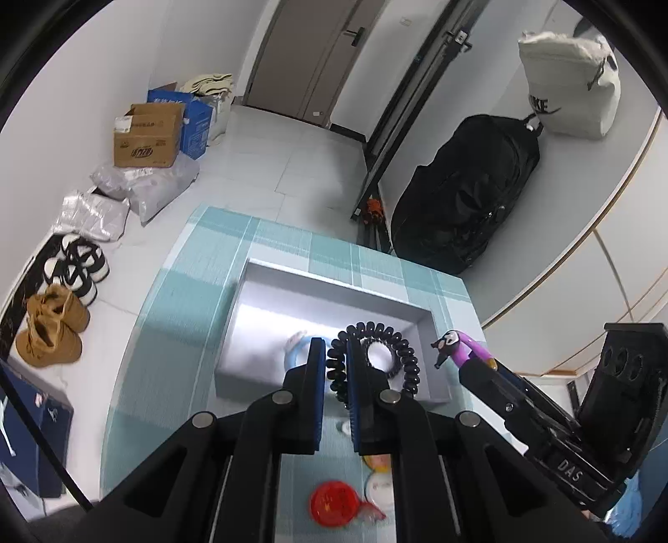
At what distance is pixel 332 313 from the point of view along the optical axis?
243mm

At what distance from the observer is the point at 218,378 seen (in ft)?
0.46

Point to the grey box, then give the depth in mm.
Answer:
(334, 292), 224 mm

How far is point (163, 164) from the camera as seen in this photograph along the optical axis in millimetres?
737

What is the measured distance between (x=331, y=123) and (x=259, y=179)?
137.9 centimetres

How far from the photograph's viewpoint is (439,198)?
1.671 ft

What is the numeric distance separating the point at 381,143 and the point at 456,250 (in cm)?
164.8

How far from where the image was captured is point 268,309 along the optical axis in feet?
0.78

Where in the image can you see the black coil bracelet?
(375, 359)

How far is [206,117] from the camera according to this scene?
92.2cm

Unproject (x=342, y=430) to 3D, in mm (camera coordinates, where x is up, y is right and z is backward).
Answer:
(-124, 7, -194)

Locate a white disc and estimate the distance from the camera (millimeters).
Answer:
[378, 486], 166 millimeters

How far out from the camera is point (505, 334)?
0.54m

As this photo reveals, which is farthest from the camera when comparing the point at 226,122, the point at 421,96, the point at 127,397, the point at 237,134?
the point at 237,134

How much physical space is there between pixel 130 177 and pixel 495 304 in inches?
46.61

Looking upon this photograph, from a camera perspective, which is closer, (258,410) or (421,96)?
(258,410)

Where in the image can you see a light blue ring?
[292, 353]

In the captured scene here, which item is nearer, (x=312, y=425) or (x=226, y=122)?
(x=312, y=425)

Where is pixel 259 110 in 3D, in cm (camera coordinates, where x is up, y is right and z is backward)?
(160.2, -67.5, -190.1)

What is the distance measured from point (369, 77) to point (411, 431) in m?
2.47

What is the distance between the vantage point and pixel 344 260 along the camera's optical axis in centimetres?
34.0
